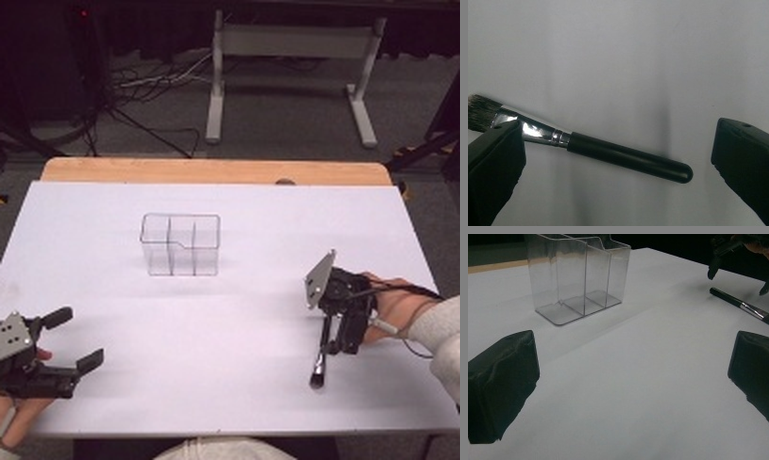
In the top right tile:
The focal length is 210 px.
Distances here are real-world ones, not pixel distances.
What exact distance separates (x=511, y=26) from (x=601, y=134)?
3.44 inches

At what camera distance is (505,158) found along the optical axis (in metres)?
0.066

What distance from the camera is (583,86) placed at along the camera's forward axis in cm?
12.6

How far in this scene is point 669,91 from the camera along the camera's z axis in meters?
0.130

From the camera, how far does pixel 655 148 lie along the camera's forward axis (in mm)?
131

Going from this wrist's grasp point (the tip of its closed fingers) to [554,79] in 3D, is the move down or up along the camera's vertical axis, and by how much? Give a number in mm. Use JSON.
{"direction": "up", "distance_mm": 27}

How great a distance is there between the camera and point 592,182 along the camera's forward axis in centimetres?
12.9

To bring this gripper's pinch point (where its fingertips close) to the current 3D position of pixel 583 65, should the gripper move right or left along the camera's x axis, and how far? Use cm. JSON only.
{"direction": "left", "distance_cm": 2.1}

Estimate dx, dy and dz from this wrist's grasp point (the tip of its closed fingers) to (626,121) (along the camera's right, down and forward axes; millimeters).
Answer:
(6, -1, 16)

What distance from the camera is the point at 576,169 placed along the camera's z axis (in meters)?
0.128

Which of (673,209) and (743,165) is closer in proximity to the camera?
(743,165)

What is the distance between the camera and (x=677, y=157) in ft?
0.434

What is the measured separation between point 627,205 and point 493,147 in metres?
0.097

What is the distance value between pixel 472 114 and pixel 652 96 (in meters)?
0.112

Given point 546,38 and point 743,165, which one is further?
point 546,38

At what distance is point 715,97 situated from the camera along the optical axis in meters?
0.132

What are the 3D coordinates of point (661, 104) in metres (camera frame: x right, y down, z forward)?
(0.026, -0.006, 0.130)

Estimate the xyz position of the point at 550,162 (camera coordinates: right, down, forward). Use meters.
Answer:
(-0.044, 0.031, 0.127)

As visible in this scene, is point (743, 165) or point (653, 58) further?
point (653, 58)

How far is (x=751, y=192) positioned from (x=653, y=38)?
9.4 centimetres

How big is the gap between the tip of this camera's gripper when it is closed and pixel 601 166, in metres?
0.033

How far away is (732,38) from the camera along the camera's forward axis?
131mm

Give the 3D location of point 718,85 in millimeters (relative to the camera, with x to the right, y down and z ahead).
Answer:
(61, -17, 132)

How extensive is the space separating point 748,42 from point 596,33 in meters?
0.094

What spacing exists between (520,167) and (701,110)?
108 millimetres
